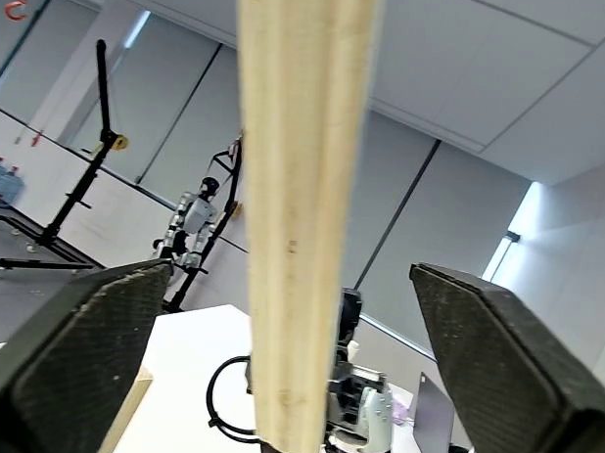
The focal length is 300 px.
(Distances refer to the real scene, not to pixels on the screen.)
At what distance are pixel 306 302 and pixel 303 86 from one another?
3.07 inches

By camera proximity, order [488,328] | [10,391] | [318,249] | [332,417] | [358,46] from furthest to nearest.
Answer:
1. [332,417]
2. [318,249]
3. [358,46]
4. [488,328]
5. [10,391]

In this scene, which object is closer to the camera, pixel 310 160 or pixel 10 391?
pixel 10 391

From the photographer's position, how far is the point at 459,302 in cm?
7.0

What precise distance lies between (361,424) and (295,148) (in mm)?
267

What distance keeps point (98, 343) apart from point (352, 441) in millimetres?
274

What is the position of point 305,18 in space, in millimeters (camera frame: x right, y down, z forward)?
(1, -52, 78)

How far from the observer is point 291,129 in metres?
0.095

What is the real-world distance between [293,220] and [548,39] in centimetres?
205.0

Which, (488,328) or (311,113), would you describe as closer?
(488,328)

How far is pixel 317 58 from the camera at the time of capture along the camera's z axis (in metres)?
0.082

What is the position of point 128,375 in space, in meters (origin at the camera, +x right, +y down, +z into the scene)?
(-0.045, 0.039, 0.075)

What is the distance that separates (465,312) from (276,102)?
0.077 meters

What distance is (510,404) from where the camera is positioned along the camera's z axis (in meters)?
0.052

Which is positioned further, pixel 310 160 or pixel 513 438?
pixel 310 160

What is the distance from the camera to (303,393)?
140 mm

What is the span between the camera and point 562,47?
1.504m

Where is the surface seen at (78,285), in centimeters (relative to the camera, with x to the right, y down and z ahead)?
(-4.7, 1.2, 6.1)

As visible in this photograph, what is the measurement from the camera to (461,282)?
7.2 cm

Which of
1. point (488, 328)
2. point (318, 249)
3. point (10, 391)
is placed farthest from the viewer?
point (318, 249)

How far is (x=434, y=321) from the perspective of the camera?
8.0 cm

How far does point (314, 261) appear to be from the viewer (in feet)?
0.369

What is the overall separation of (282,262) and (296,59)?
6.6 centimetres
